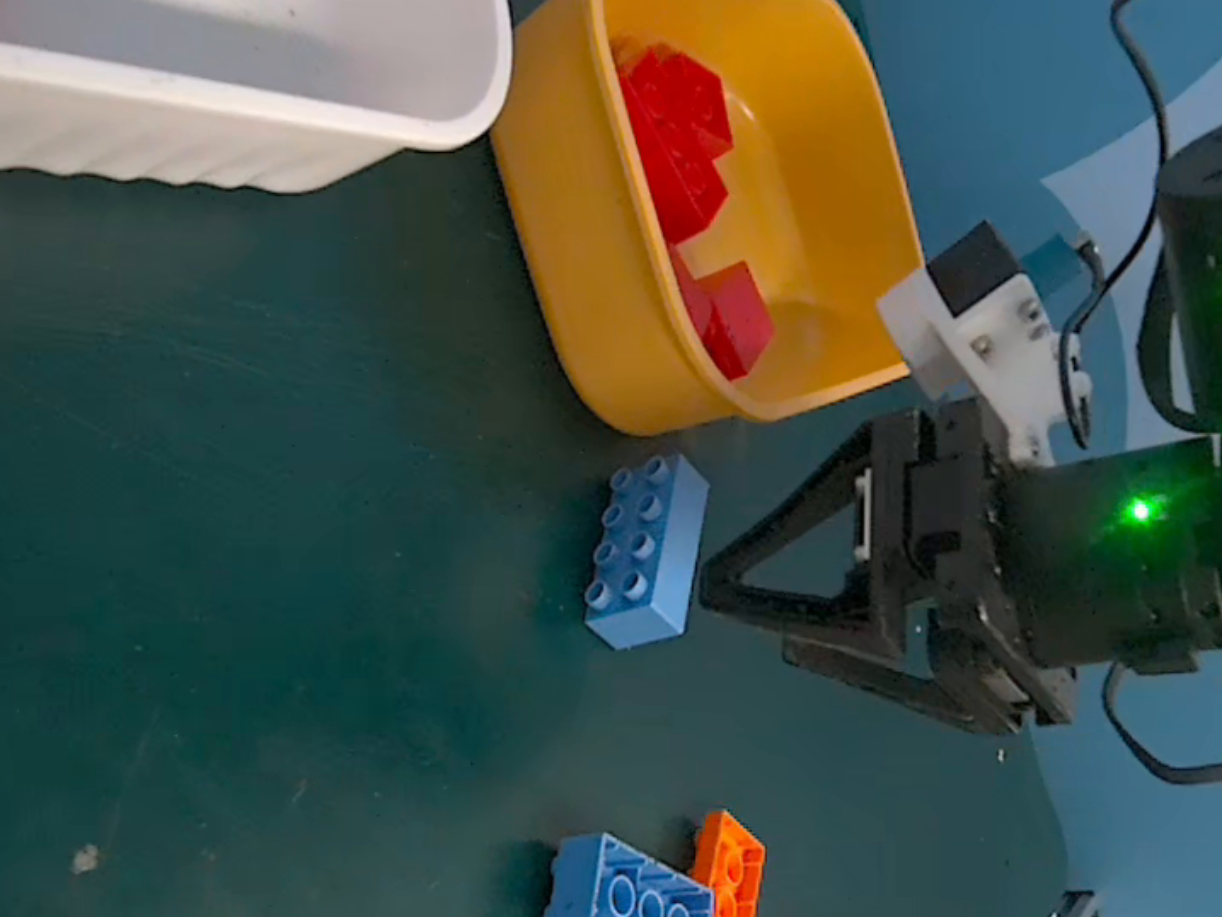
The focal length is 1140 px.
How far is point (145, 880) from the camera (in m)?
0.264
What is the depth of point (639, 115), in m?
0.444
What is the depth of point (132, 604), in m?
0.270
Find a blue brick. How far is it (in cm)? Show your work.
Location: (660, 495)
Edge pixels: (629, 646), (663, 454)
Span in pixels = √((663 - 629)² + (646 - 454)²) = 195 px
Real span ≈ 6.6 cm
Distance from the camera = focal length × real span / span in pixels = 1140 × 6.6 / 195 = 38.6 cm
